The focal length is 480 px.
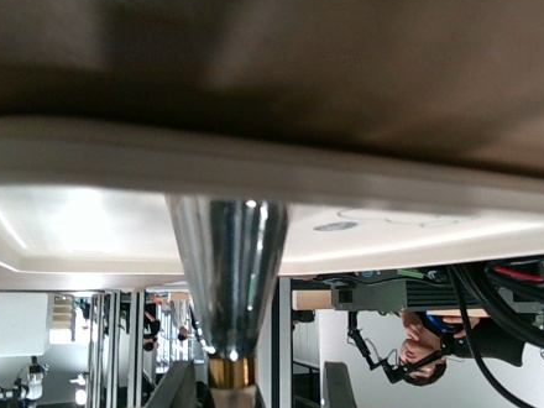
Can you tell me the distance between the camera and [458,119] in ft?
0.301

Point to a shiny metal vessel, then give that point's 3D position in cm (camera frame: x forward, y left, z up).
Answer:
(226, 257), at (12.6, 1.2, -1.4)

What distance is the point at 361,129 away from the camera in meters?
0.098

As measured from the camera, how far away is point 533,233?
20.5 centimetres

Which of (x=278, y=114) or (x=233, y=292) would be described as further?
(x=233, y=292)

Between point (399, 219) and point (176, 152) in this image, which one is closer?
point (176, 152)

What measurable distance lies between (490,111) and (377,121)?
0.021 meters

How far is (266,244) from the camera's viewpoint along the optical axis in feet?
0.418

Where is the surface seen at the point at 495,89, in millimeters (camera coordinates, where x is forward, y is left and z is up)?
(79, -37, 19)

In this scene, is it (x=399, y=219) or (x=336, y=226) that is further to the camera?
(x=336, y=226)

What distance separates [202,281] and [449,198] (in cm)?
6.8

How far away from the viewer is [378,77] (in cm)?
7.5

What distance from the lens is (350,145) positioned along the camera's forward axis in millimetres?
108

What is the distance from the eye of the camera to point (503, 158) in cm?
11.8

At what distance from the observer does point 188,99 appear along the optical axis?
0.083 m

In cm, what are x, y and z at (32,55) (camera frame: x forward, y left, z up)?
(6.8, 3.3, 2.0)

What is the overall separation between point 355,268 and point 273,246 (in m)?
0.211

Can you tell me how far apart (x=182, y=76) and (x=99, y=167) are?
0.069ft
